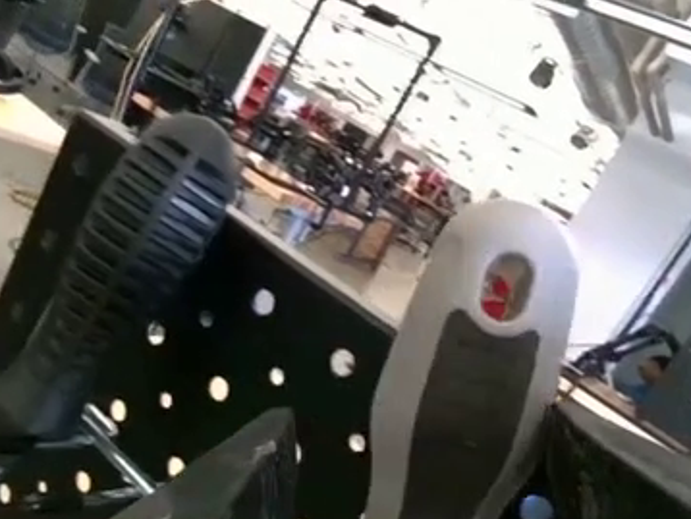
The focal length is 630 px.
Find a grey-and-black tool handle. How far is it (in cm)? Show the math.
Location: (464, 413)
Endpoints: (370, 420), (530, 471)
Apparent size = √((530 − 370)² + (471 − 420)²) = 168 px
Physical size ≈ 2.5 cm
Distance = focal length × physical size ÷ apparent size = 630 × 2.5 ÷ 168 = 9.4 cm
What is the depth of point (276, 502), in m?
0.094
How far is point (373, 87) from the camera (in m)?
3.886
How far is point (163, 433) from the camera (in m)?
0.166
